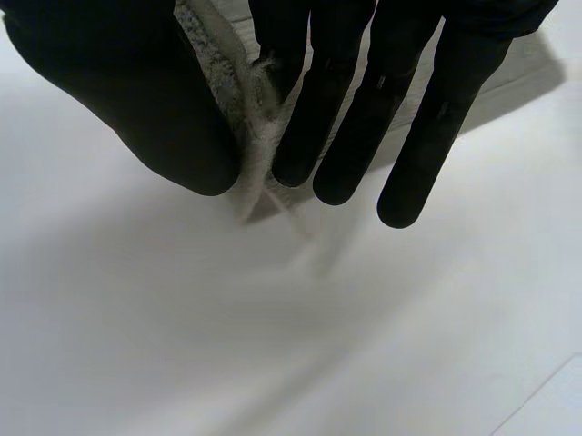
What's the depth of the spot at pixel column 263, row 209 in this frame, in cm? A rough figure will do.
roughly 19 cm
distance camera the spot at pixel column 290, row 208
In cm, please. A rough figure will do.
roughly 20 cm
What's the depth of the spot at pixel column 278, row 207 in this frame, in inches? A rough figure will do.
roughly 8 in
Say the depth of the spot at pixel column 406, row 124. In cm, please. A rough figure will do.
roughly 22 cm
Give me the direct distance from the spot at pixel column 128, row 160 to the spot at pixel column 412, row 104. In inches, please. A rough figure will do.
roughly 7 in
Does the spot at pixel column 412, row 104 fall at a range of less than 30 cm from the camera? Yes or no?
yes
